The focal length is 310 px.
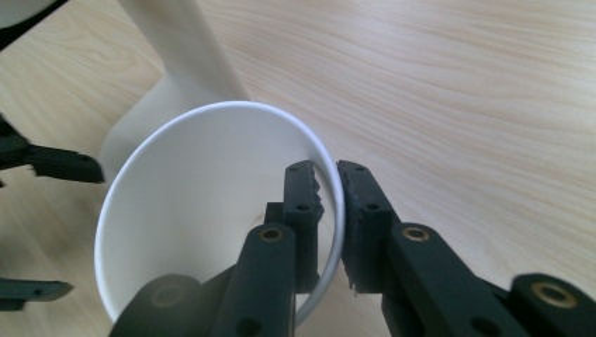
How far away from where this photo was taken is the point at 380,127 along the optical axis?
0.720 ft

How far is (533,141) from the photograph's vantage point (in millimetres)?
189

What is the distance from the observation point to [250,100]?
25.2 cm

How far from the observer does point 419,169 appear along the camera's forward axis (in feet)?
0.647

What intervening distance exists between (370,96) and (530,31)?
13.1 cm

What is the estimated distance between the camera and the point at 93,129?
0.291m

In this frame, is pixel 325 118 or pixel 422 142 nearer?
pixel 422 142

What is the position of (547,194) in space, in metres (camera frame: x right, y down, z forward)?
(0.142, 0.015, 0.172)

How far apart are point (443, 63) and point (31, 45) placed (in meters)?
0.503

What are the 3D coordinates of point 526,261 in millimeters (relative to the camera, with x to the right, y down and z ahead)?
(121, 50, 160)

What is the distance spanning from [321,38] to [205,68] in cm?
11.9

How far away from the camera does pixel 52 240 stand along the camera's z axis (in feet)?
0.771

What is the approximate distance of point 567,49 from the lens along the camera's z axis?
216 mm

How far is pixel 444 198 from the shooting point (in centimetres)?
18.4

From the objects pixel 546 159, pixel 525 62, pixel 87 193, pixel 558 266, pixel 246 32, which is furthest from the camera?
pixel 246 32

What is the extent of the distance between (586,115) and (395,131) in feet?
0.374

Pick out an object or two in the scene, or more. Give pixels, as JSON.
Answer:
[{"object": "cup", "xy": [212, 211]}]

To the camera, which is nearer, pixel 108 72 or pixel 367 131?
pixel 367 131
